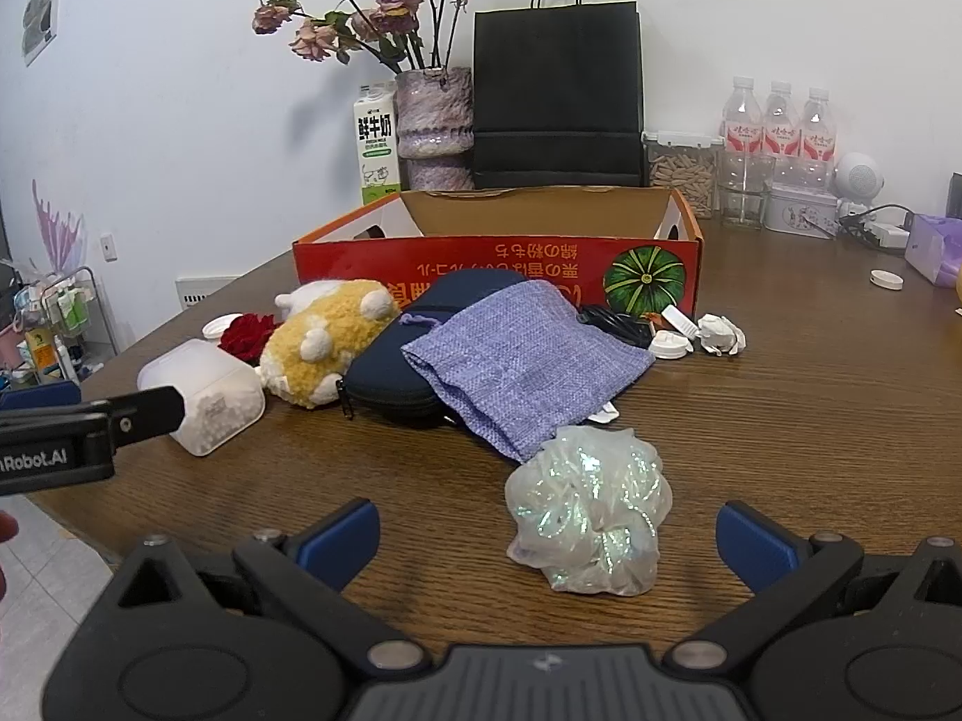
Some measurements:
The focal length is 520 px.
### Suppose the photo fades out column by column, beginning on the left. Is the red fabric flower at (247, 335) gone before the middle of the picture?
Yes

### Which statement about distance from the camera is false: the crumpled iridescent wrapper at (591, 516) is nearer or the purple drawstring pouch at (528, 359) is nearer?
The purple drawstring pouch is nearer

